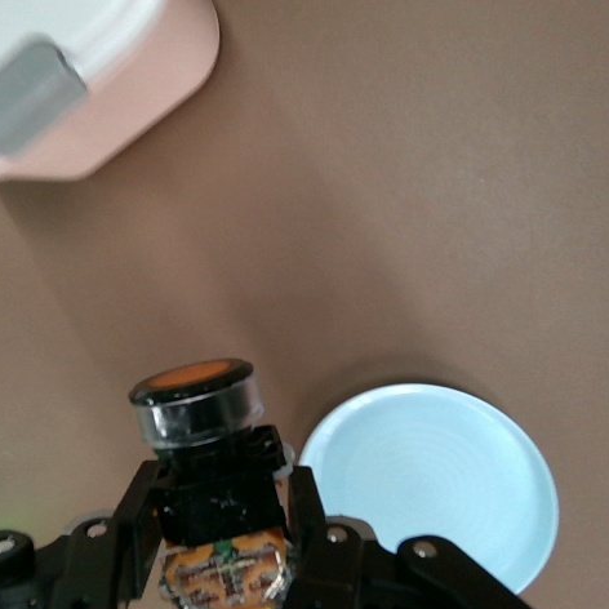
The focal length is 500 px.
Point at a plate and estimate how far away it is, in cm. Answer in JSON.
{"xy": [413, 461], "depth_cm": 38.0}
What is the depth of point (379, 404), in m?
0.377
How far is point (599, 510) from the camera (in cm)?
35.5
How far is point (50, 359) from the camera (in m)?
0.468
